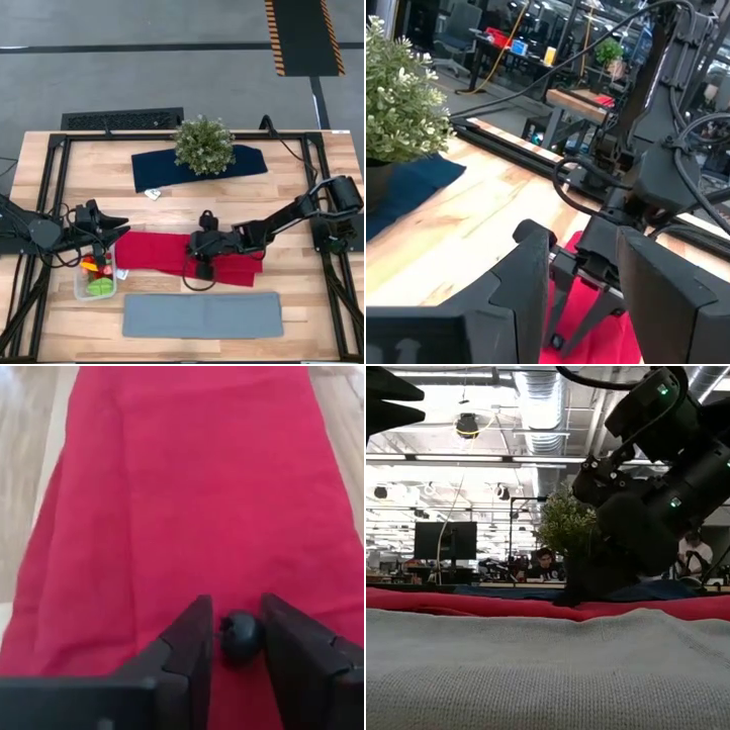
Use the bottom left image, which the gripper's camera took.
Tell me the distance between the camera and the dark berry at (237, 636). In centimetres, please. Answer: Looks like 9.8 cm.
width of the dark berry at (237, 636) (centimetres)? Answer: roughly 1.3 cm
